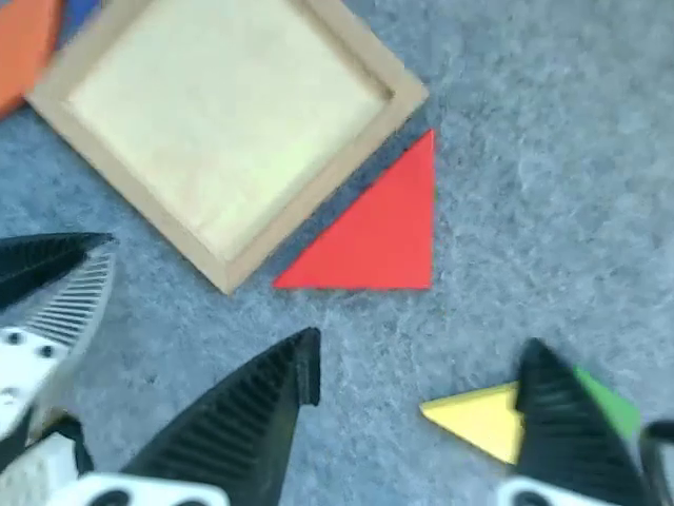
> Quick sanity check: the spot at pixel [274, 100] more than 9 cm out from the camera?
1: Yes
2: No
1
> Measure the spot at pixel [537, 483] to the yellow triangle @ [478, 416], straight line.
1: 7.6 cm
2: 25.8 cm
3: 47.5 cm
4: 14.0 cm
4
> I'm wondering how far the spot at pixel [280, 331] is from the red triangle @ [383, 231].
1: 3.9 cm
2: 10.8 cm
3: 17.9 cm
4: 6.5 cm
4
